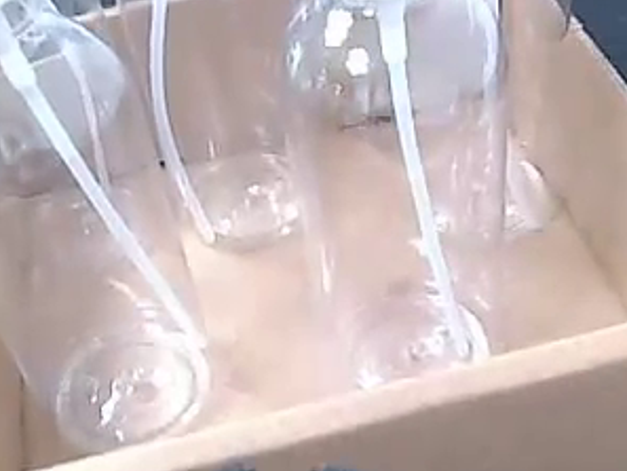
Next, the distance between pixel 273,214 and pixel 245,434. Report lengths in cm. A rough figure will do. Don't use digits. Ten centimetres.
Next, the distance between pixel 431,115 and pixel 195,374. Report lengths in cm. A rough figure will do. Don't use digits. Eight centimetres.
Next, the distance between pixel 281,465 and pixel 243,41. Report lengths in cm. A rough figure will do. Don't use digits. Twelve centimetres.
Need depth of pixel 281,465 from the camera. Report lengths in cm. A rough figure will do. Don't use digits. Fifteen centimetres.
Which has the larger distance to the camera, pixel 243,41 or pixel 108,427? Pixel 243,41.
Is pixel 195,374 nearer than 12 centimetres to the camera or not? Nope.
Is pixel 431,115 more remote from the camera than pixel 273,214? Nope.
